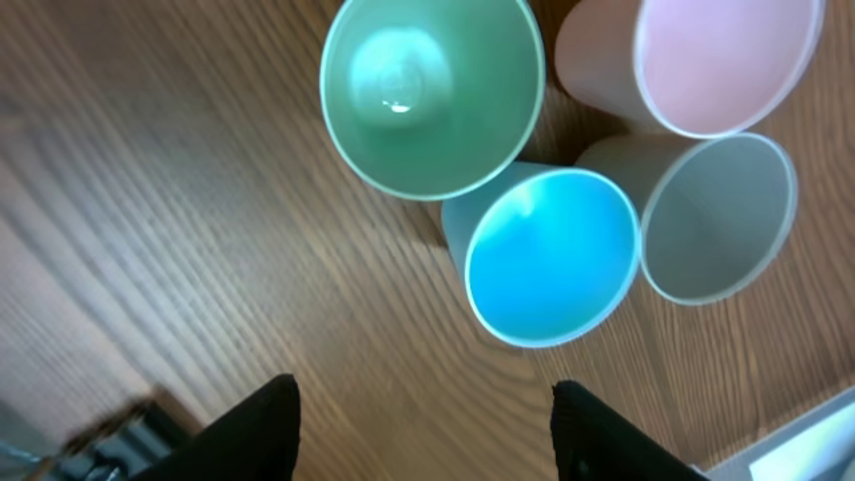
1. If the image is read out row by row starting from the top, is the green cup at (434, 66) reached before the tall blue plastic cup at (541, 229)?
Yes.
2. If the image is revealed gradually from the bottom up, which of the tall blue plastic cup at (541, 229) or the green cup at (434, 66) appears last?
The green cup.
